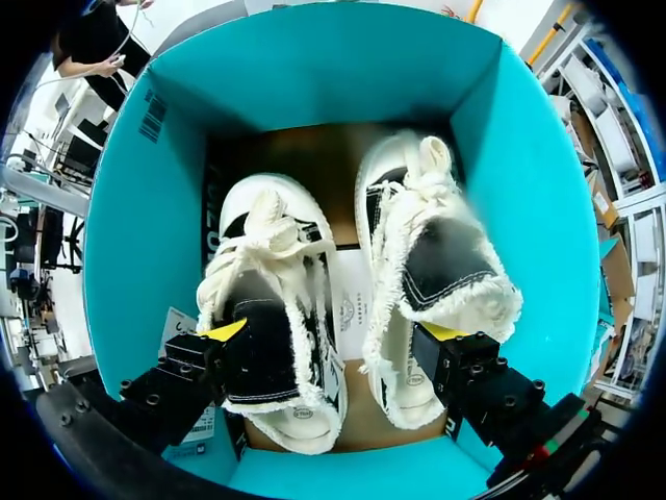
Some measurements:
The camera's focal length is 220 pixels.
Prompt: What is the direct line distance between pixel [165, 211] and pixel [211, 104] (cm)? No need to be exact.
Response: 11 centimetres

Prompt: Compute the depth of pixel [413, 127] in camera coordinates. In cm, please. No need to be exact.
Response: 21 centimetres

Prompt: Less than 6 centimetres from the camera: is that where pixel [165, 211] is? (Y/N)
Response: N

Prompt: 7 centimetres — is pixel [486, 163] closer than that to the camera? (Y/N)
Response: N

